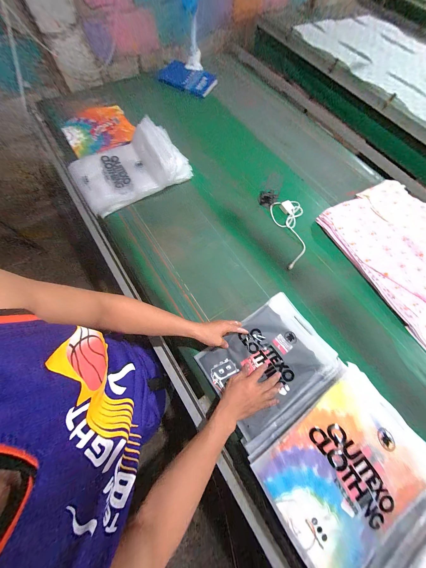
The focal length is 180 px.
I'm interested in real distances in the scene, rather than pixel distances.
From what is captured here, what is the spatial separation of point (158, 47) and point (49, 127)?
6.203 feet

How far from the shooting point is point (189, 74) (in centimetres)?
110.4

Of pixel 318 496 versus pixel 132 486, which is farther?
pixel 318 496

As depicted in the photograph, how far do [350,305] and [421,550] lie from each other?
543 millimetres

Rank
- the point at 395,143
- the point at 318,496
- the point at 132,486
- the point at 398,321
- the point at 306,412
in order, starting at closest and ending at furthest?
1. the point at 132,486
2. the point at 318,496
3. the point at 306,412
4. the point at 398,321
5. the point at 395,143

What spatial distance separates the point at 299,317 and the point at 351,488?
1.204 feet

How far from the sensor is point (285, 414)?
0.440m

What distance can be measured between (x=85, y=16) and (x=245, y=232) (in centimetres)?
188.6

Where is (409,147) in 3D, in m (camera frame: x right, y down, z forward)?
(1.420, -0.990, 1.298)

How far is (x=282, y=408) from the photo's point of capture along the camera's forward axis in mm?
459

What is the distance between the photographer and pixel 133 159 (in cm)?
75.6

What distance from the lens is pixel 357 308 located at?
0.654m

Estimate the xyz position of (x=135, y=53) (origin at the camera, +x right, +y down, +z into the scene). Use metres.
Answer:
(-0.644, -1.919, 1.497)

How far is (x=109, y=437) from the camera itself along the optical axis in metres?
0.263

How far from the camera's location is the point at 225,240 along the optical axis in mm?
698

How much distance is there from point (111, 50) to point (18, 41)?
0.814 meters

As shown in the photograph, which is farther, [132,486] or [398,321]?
[398,321]

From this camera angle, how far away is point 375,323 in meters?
0.635

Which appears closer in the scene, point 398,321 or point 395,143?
point 398,321

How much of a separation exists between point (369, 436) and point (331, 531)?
0.574 ft

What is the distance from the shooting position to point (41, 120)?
0.769 m

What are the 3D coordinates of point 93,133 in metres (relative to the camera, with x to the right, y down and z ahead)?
(-0.529, -0.666, 0.796)

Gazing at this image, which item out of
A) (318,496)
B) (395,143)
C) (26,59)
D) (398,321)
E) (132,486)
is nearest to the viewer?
(132,486)
